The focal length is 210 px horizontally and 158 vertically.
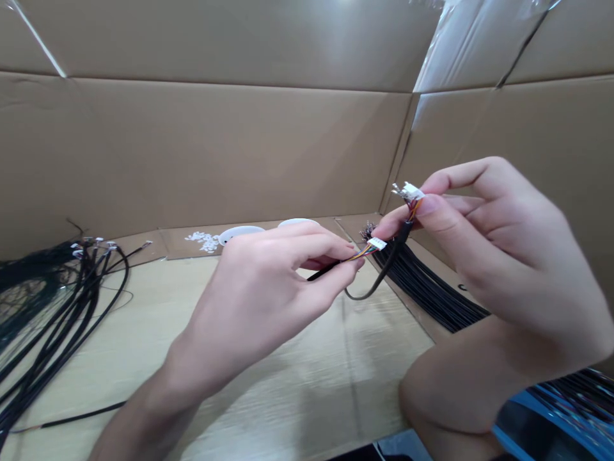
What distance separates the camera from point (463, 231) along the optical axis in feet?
0.352

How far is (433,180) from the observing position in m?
0.117

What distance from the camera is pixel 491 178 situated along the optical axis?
101mm

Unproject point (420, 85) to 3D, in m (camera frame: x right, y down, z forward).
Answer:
(0.270, -0.458, 0.483)

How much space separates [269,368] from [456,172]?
0.380 metres

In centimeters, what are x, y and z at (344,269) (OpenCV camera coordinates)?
(2.6, 3.5, 14.3)

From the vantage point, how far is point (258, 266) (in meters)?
0.098

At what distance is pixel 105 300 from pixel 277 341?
477 millimetres

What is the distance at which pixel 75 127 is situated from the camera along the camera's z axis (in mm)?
408

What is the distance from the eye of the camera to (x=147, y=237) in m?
0.588

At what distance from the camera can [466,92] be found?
386 mm

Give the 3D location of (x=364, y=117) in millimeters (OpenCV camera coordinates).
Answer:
(151, -394, 535)

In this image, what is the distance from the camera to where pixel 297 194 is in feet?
2.071

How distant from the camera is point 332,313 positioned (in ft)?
1.260

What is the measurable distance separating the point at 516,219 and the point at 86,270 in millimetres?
692
